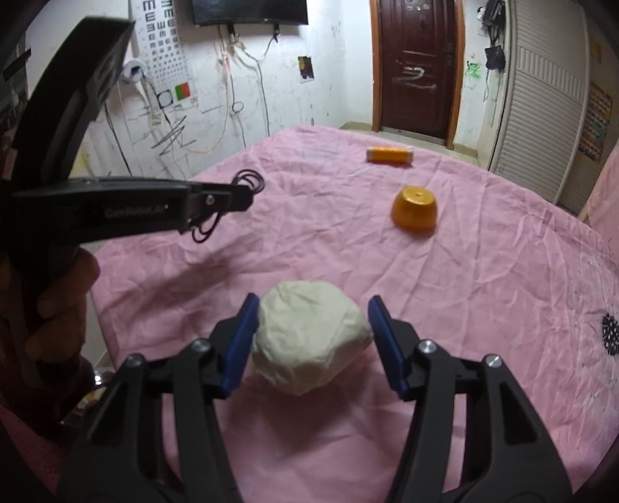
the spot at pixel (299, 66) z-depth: 138.9 cm
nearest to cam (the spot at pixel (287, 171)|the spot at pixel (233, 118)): The spot at pixel (287, 171)
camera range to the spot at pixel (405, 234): 18.1 cm
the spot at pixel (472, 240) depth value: 17.0 cm
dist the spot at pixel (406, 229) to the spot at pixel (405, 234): 0.7 cm
